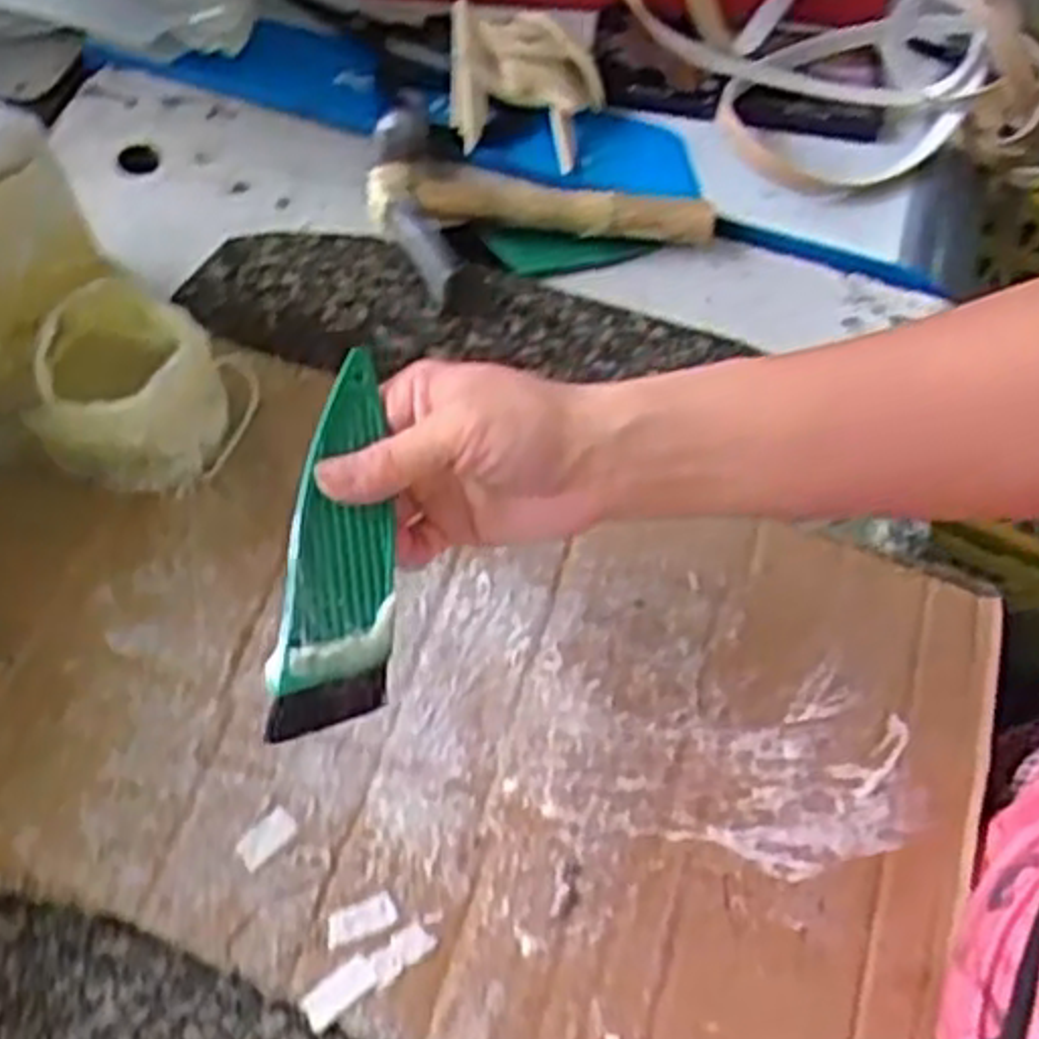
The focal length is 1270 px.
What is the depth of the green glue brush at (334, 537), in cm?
42.9
